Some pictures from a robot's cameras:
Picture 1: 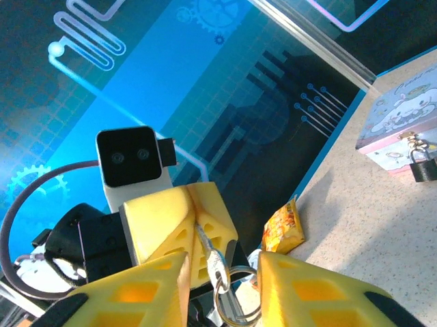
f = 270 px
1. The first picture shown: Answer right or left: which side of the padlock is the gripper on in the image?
left
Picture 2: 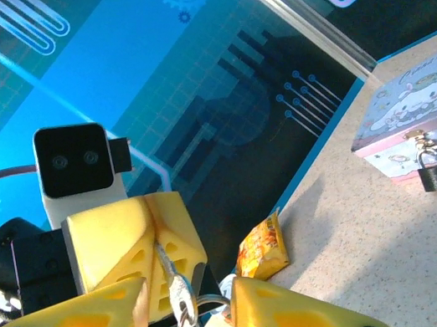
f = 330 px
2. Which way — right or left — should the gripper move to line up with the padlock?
right
